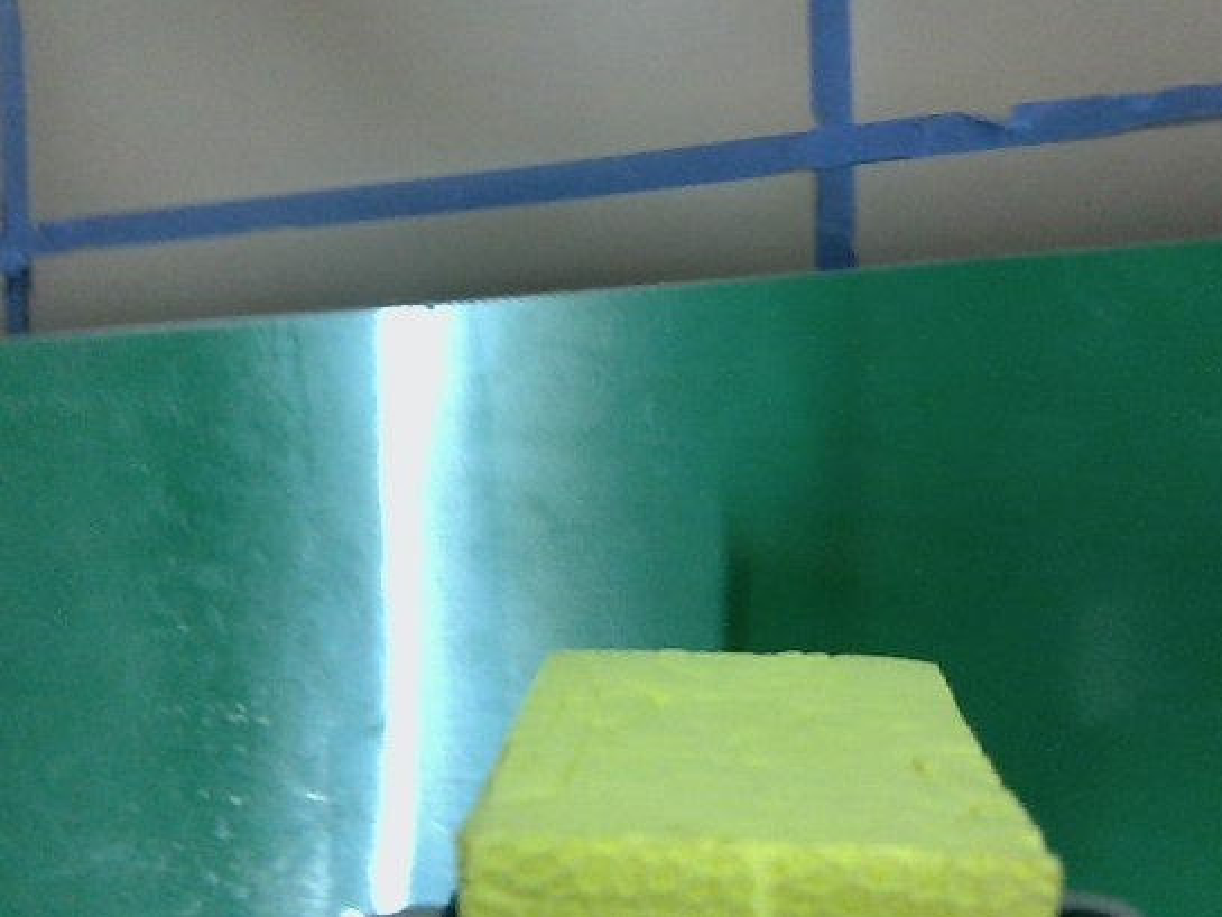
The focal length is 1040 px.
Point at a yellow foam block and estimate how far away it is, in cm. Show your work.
Position in the image: (702, 828)
Endpoints: (467, 826), (1034, 826)
Apparent span = 1034 − 467 = 567 px
Physical span ≈ 5.9 cm
Depth = focal length × physical span ÷ apparent span = 1040 × 5.9 ÷ 567 = 10.8 cm
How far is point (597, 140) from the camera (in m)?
0.273
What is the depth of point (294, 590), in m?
0.213
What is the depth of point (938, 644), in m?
0.186
